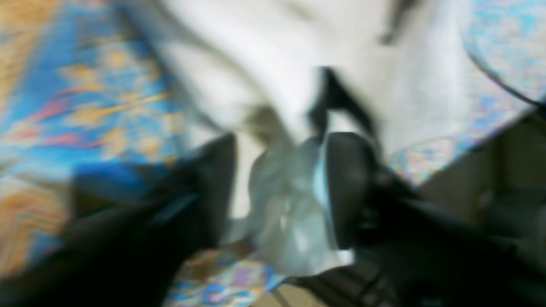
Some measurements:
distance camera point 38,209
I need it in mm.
139
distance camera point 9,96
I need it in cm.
13
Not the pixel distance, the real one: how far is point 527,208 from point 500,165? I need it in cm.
33
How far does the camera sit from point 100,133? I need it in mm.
149
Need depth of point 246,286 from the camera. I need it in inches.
7
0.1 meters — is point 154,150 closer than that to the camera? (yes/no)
no
